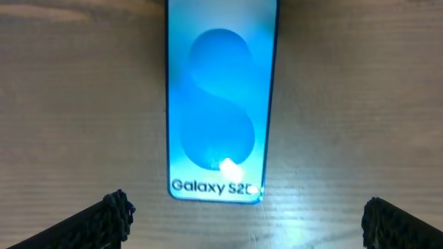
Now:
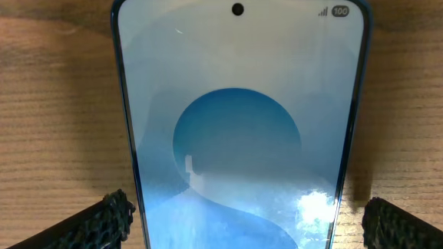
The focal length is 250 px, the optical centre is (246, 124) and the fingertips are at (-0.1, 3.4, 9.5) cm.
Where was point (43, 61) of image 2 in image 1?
[125, 16]
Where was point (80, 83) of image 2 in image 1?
[143, 28]
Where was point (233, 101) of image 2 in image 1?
[218, 36]
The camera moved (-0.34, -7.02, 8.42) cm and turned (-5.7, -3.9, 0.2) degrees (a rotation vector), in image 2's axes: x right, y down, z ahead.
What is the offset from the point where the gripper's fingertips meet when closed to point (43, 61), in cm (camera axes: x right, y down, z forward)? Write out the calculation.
Match in image 1: (125, 16)
Lens distortion: small
Corrected for the turn = (125, 16) rotated by (5.7, 3.9, -0.2) degrees = (140, -11)
Parallax in x = 140 - 43 = 97 px
Pixels from centre = 140 - 246 = -106 px
Depth = (focal length * move right - pixels from centre * move ahead) / parallax = (250 * (-0.34) - (-106) * 8.42) / 97 = (-85 - (-892.52)) / 97 = 807.52 / 97 = 8.3 cm
Right of the camera = (x - centre x) * depth / focal length = (43 - 246) * 8.3 / 250 = -6.7 cm
Down from the camera = (y - centre y) * depth / focal length = (61 - 124) * 8.3 / 250 = -2.1 cm
From the fingertips = (right, down, depth) - fingertips = (-6.7, -2.1, 8.3) - (-0.1, 3.4, 9.5) = (-6.6, -5.5, -1.2) cm
Between the fingers? no
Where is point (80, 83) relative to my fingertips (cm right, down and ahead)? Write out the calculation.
Match in image 1: (143, 28)
Lens distortion: small
Corrected for the turn = (143, 28) rotated by (5.7, 3.9, -0.2) degrees = (158, 2)
Parallax in y = 2 - 83 = -81 px
Pixels from centre = 2 - 124 = -122 px
Depth = (focal length * move down - pixels from centre * move ahead) / parallax = (250 * (-7.02) - (-122) * 8.42) / (-81) = (-1755 - (-1027.24)) / (-81) = -727.76 / (-81) = 9.0 cm
Right of the camera = (x - centre x) * depth / focal length = (80 - 246) * 9.0 / 250 = -6.0 cm
Down from the camera = (y - centre y) * depth / focal length = (83 - 124) * 9.0 / 250 = -1.5 cm
From the fingertips = (right, down, depth) - fingertips = (-6.0, -1.5, 9.0) - (-0.1, 3.4, 9.5) = (-5.9, -4.9, -0.5) cm
Between the fingers? no
